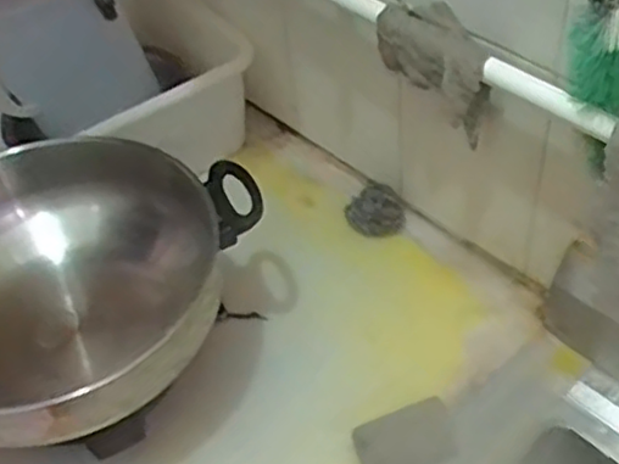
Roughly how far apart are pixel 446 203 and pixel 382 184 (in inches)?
3.95

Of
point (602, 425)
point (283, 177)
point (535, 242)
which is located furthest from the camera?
point (283, 177)

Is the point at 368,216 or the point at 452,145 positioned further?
the point at 368,216

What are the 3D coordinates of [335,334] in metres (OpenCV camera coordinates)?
(0.031, 0.118, 0.942)

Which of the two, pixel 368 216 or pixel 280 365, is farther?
pixel 368 216

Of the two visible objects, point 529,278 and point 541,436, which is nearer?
point 541,436

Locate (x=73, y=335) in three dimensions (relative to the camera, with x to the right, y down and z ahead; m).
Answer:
(-0.242, 0.107, 0.864)

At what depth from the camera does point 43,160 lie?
2.992 feet

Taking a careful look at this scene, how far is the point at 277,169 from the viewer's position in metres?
1.144

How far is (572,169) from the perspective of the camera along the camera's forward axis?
815 mm

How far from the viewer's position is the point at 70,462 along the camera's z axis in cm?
83.1

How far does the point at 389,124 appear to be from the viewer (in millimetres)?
1001

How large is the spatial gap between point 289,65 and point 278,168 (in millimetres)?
161

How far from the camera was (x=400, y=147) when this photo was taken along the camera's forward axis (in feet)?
3.259

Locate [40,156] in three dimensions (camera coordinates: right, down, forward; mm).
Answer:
(-292, -83, 912)

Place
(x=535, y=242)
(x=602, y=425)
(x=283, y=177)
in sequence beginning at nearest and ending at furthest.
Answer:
(x=602, y=425) → (x=535, y=242) → (x=283, y=177)

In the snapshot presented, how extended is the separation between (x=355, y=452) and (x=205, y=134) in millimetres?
488

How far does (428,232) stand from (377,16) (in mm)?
319

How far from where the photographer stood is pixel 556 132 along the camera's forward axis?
2.578 feet

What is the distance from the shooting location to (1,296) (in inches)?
33.78

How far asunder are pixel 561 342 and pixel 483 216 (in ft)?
0.578

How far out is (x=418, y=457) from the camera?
82.7cm

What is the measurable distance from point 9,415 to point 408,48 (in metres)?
0.494
